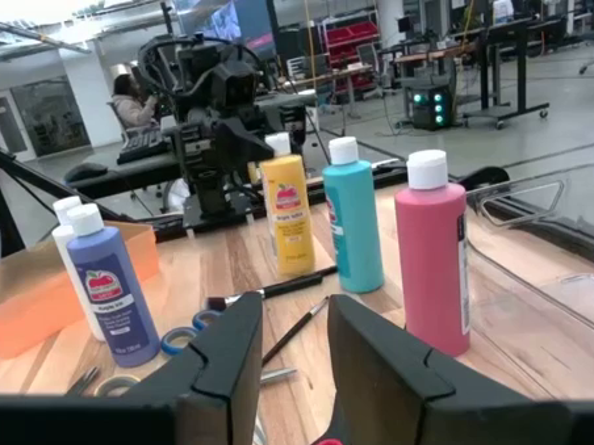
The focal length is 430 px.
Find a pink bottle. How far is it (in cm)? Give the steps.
Position in the image: (433, 198)
Edges: (400, 254), (464, 251)
Size in pixels = sqrt((464 - 400)^2 + (254 - 251)^2) = 64 px
True size ≈ 4.5 cm
Distance from the camera = focal length * true size / size in pixels = 430 * 4.5 / 64 = 30.2 cm
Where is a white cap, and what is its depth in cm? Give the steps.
Position in the image: (427, 162)
Edges: (408, 169), (447, 169)
Size in pixels = 447 - 408 = 39 px
True size ≈ 2.7 cm
Distance from the camera = focal length * true size / size in pixels = 430 * 2.7 / 39 = 29.8 cm
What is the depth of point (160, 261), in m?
0.677
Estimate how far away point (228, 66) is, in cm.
52.0
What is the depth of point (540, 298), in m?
0.383
